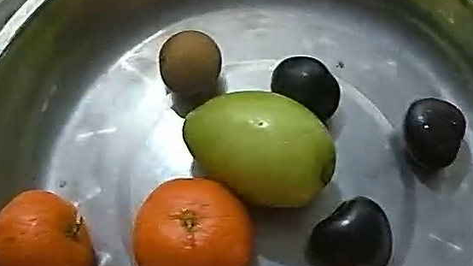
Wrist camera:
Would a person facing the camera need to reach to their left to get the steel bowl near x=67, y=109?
No
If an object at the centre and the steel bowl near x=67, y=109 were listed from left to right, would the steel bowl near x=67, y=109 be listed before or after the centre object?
Before
